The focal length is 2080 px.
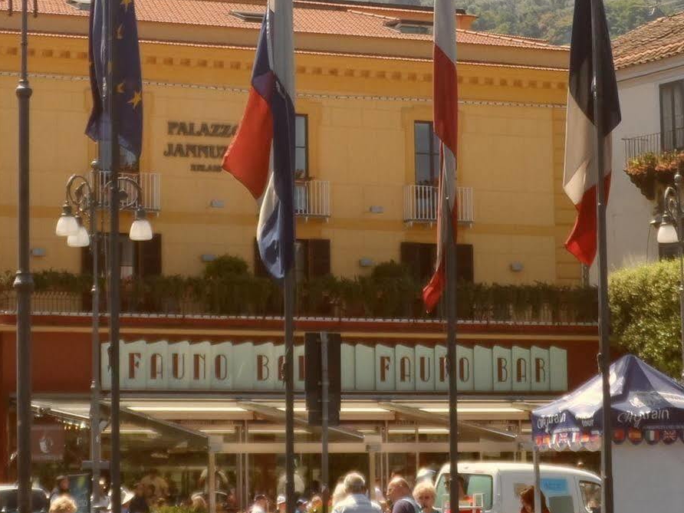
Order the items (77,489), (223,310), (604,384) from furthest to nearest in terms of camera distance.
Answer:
(223,310), (77,489), (604,384)

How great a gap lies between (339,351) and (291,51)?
3.95m

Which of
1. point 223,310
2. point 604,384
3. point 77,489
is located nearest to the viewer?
point 604,384

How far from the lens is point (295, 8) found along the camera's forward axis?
170 ft

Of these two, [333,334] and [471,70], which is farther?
[471,70]

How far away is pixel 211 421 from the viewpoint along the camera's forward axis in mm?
39872

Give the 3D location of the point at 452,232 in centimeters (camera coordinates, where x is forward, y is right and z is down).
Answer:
(1933, 103, -22)

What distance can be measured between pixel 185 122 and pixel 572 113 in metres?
27.1

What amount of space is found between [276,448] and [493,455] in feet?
19.7

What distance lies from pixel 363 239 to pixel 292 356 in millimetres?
29691

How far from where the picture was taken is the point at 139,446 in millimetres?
37915

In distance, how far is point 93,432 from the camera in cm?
2678

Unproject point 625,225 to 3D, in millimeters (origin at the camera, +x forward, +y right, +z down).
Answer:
(54614, 7468, -825)

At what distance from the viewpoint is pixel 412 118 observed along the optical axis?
48214 millimetres

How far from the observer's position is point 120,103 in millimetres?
19479

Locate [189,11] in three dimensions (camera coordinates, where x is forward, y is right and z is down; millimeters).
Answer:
(49020, -3623, -5804)

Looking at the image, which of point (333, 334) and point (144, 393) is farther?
point (144, 393)

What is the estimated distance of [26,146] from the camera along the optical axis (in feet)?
77.4

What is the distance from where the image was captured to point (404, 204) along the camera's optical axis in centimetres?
4786

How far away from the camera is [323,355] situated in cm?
2148

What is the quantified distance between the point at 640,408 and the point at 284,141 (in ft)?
15.8

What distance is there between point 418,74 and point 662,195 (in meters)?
8.18

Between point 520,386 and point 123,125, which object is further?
point 520,386
